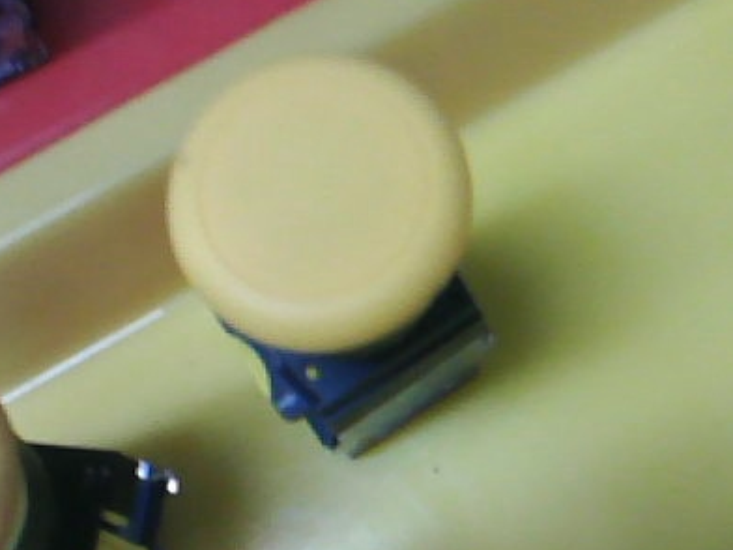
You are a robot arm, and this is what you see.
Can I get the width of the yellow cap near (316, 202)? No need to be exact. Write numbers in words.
four centimetres

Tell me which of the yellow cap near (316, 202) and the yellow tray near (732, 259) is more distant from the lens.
the yellow tray

